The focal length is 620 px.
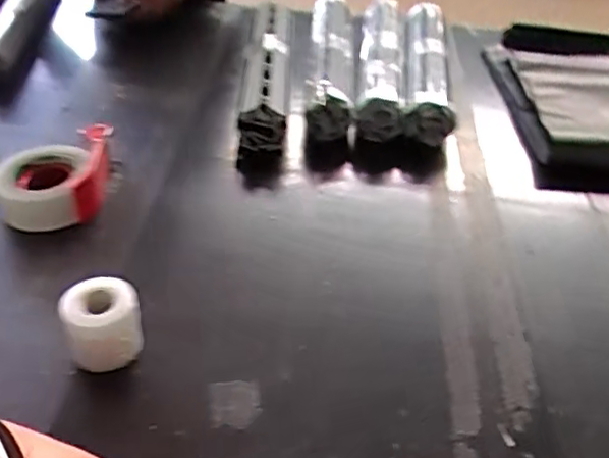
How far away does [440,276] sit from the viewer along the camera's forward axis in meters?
0.716

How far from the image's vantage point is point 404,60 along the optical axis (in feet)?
3.724

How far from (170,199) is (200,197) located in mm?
44

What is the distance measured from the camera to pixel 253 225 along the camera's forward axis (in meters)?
0.801

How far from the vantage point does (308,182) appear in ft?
2.887

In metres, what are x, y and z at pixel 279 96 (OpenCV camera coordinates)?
(-0.049, -0.260, 1.221)

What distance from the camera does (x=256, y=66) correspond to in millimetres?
995

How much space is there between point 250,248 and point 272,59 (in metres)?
0.399

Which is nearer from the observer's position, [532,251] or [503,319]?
[503,319]

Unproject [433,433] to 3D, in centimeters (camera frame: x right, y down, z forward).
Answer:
(11.7, 18.6, 57.0)

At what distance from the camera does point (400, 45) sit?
116.1 cm

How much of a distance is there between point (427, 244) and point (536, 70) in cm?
54.6

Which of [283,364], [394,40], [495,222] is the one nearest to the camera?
[283,364]

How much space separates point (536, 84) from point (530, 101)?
55mm

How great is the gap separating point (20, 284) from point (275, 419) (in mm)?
333

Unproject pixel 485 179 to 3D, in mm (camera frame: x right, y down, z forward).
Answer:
(263, -73, 906)

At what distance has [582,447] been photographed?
56.5cm

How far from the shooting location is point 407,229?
2.524ft

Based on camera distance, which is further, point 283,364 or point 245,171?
point 245,171

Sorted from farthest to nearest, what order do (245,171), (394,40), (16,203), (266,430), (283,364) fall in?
(394,40) → (245,171) → (16,203) → (283,364) → (266,430)

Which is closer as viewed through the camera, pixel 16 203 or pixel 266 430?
pixel 266 430

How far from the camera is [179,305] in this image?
27.43 inches

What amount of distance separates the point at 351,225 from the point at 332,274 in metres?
0.084
